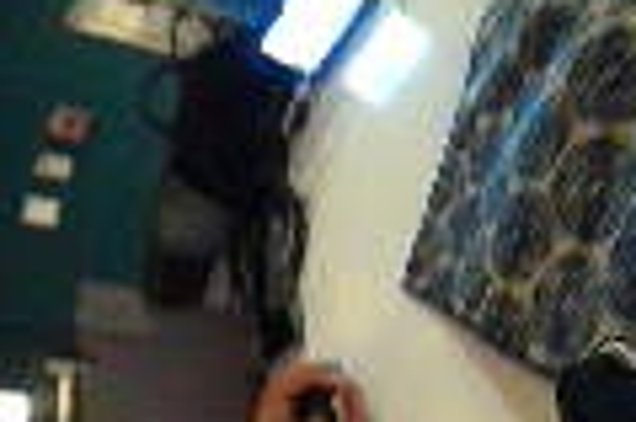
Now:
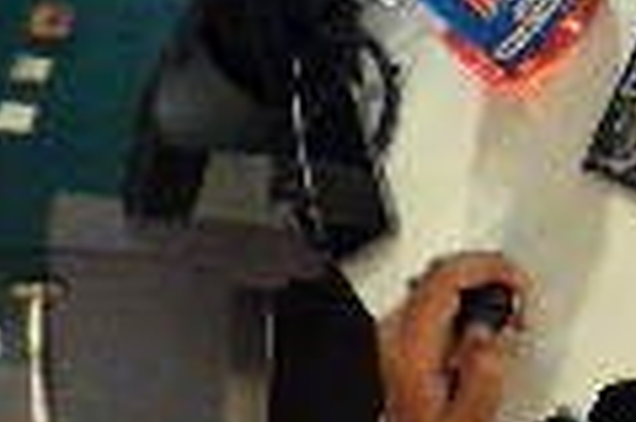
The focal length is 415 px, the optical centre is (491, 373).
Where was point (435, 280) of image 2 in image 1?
[275, 384]
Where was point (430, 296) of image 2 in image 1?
[271, 396]
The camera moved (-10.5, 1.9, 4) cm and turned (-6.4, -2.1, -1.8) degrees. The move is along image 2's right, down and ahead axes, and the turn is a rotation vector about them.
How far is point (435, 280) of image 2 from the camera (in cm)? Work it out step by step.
In image 1: (275, 384)
Lens distortion: too large to triangulate
Depth by eye: about 21.8 cm
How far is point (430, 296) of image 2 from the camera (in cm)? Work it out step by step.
In image 1: (271, 396)
Lens distortion: too large to triangulate
Depth by eye: about 21.8 cm
